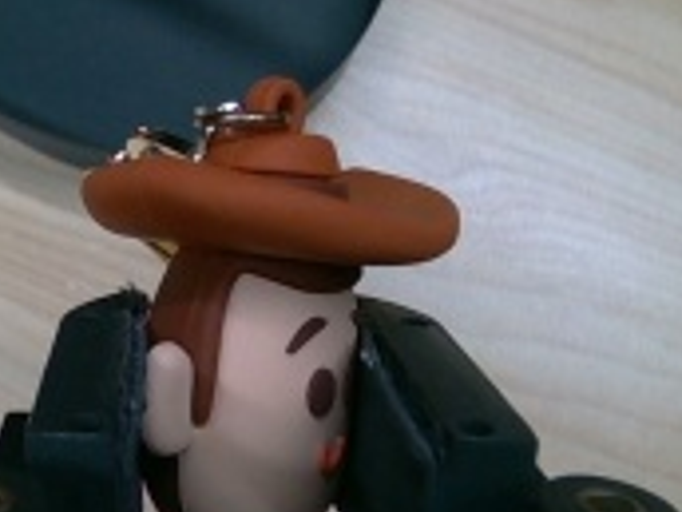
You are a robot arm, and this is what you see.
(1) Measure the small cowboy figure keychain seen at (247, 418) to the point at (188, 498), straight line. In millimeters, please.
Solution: 11 mm
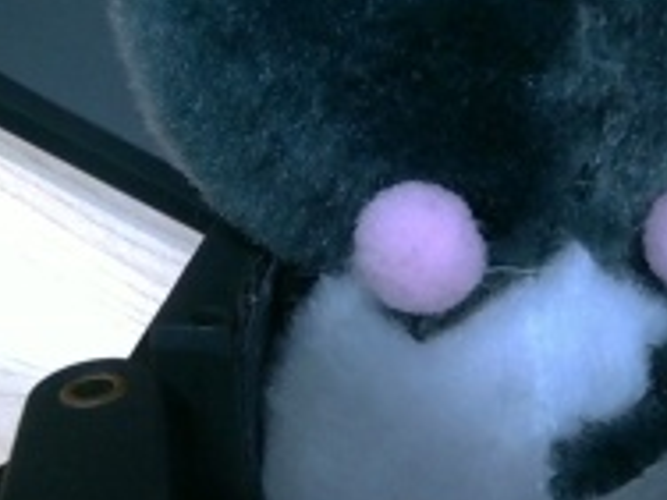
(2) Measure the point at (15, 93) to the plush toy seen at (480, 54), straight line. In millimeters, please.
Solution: 227 mm
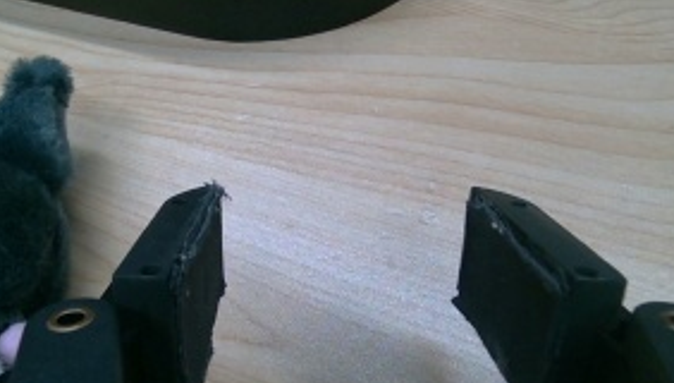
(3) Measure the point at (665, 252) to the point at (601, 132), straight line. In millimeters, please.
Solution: 40 mm
